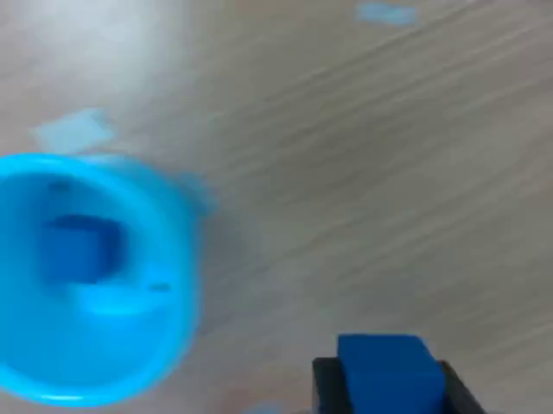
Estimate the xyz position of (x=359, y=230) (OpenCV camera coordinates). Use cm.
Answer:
(4.3, 1.1, 26.7)

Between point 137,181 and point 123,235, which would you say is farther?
point 123,235

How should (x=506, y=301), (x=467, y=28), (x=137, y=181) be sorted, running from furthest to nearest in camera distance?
1. (x=506, y=301)
2. (x=467, y=28)
3. (x=137, y=181)

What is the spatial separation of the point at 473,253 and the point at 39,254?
0.213 m

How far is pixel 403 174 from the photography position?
26.0 cm

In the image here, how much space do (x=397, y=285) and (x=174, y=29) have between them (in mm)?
166

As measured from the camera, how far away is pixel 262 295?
0.275 m

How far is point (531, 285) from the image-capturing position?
27.3 centimetres

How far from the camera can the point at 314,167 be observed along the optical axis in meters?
0.260

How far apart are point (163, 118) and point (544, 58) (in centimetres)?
18.1

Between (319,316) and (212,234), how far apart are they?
0.071 metres

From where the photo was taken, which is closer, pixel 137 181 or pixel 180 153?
pixel 137 181

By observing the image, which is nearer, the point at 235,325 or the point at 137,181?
the point at 137,181

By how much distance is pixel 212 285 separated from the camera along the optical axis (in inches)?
10.80

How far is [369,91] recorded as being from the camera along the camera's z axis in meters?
0.251

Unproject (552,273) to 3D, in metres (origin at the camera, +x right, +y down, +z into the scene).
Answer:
(0.140, 0.033, 0.271)

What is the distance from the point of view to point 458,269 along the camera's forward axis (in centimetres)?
27.1

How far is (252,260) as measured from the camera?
27.1 centimetres

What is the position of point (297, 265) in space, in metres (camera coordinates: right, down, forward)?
(0.011, 0.029, 0.271)

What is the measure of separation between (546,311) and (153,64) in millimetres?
233

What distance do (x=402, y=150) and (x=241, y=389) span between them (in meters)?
0.153

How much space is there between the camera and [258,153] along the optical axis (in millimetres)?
258

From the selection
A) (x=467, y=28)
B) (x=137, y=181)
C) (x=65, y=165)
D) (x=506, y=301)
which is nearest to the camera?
(x=65, y=165)
